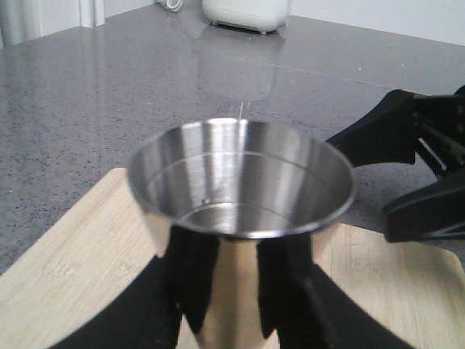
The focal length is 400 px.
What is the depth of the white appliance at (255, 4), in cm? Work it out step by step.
True span ≈ 20.7 cm
Edges: (203, 4), (290, 4)
Span in the image = 290 - 203 = 87 px
Distance from the camera = focal length × true span / span in the image = 400 × 20.7 / 87 = 95.2 cm
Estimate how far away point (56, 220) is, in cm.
29.4
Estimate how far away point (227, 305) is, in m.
0.080
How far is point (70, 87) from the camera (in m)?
0.515
